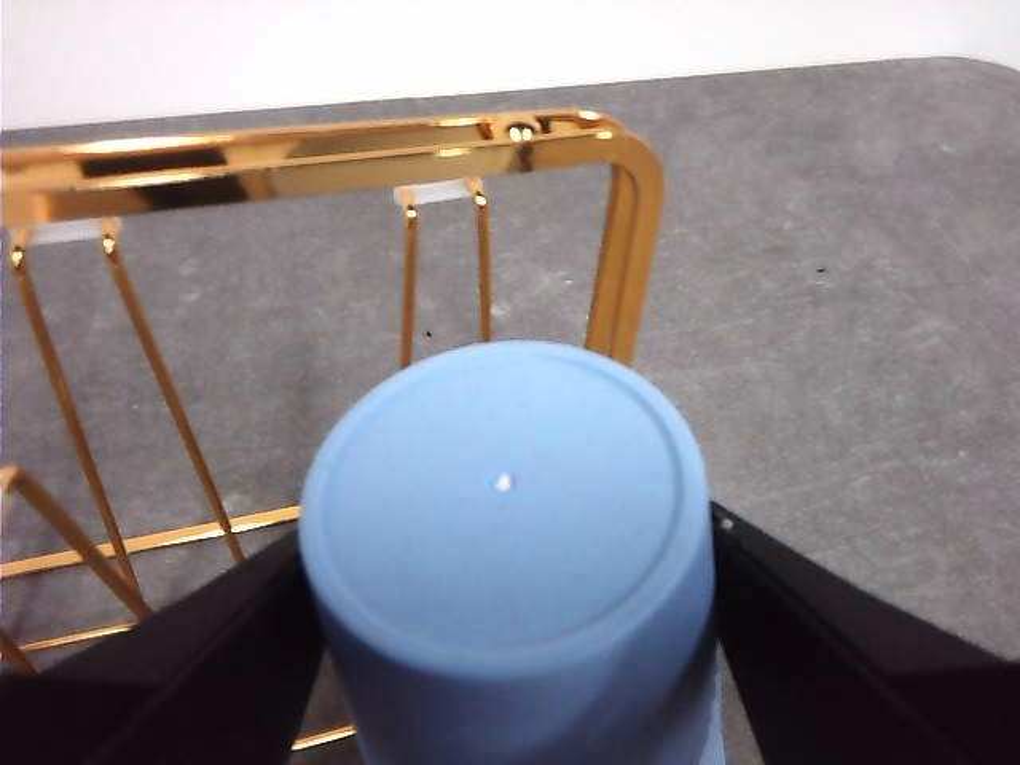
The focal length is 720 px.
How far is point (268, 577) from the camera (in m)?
0.102
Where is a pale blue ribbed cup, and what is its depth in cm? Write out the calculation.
Position in the image: (504, 525)
Edge pixels: (306, 566), (710, 547)
Size in pixels = √((710 - 306)² + (566 - 547)²) = 404 px
True size ≈ 5.1 cm
Distance = focal length × true size / size in pixels = 720 × 5.1 / 404 = 9.1 cm
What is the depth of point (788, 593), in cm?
9.7
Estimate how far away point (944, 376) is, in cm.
34.9
